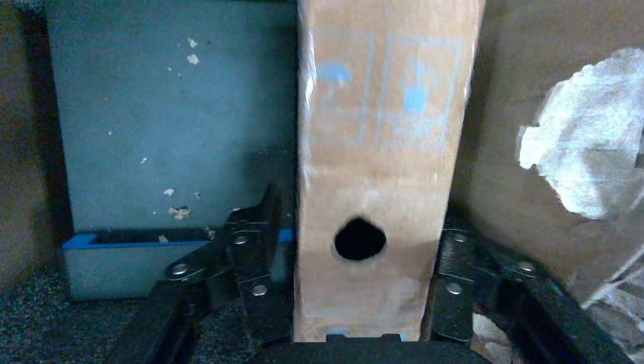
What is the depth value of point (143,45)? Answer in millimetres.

178 millimetres

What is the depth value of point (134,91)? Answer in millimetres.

184 millimetres

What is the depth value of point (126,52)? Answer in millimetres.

178 millimetres

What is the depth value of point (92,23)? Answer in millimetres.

174 millimetres

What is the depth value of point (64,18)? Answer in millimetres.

172 millimetres

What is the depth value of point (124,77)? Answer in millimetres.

181 millimetres

